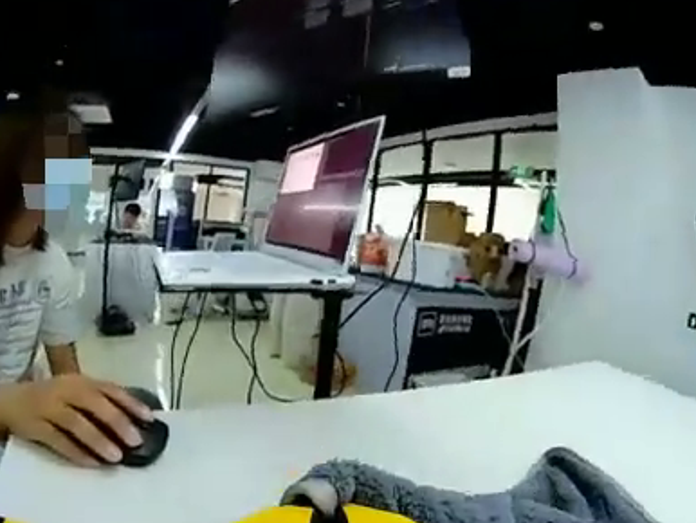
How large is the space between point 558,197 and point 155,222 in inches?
217.67

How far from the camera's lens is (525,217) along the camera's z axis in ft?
11.392

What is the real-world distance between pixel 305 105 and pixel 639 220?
2593mm

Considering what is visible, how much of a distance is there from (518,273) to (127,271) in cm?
321.3

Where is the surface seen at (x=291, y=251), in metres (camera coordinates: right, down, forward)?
(-0.100, -0.018, 0.669)

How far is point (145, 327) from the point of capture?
308.1 cm

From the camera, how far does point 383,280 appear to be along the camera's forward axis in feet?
7.204

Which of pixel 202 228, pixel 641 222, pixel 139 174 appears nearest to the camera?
pixel 641 222

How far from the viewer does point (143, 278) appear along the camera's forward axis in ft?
10.205

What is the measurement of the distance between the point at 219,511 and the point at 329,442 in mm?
140

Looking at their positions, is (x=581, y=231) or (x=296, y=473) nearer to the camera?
(x=296, y=473)

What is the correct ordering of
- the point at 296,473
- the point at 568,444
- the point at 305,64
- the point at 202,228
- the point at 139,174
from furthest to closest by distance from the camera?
the point at 202,228 > the point at 139,174 > the point at 305,64 > the point at 568,444 > the point at 296,473

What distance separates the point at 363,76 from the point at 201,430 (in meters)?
0.511

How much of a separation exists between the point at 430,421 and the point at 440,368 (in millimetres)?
1921

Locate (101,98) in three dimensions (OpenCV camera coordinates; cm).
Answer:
(-292.4, -215.0, 365.0)

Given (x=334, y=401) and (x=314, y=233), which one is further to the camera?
(x=314, y=233)

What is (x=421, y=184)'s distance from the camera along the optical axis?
4639mm

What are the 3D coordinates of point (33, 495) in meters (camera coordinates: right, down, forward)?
(-0.217, 0.149, 0.154)

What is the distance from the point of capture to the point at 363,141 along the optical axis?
556mm

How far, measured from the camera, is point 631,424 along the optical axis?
1.430 ft

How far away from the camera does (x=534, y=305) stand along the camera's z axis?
2.630 m

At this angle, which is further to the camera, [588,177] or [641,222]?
[588,177]

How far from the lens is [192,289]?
422mm
